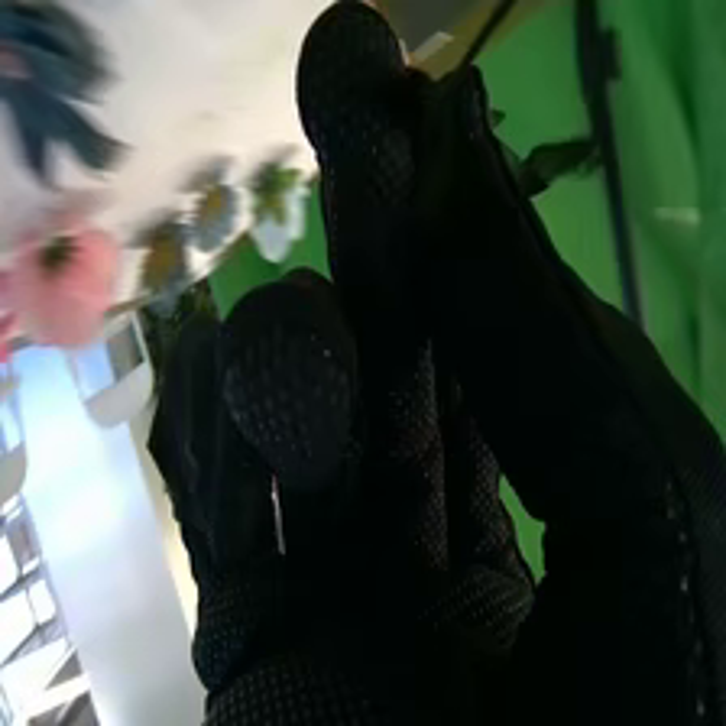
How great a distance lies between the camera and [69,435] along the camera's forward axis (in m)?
2.616

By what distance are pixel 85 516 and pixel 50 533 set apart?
302 millimetres

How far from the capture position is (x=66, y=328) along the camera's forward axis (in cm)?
17.7

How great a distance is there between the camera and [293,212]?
292mm

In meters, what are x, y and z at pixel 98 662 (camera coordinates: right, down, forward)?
(-2.076, 1.321, 2.814)

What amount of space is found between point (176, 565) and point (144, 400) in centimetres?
76.2

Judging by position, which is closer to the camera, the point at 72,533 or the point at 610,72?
the point at 610,72

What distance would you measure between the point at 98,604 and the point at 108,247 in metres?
3.367

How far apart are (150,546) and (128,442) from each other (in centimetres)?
46.1

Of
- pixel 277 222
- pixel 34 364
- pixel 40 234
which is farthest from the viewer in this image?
pixel 34 364

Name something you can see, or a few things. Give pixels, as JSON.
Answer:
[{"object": "green leaf", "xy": [559, 160]}]

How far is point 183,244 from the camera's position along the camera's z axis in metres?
0.258

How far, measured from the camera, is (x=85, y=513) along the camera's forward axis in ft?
8.779

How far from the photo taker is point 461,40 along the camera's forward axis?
29.9 cm

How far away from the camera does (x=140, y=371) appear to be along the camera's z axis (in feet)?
8.085

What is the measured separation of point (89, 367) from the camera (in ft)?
8.168

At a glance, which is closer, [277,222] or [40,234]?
[40,234]

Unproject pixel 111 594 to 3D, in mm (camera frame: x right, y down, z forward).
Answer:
(-1922, 996, 2738)
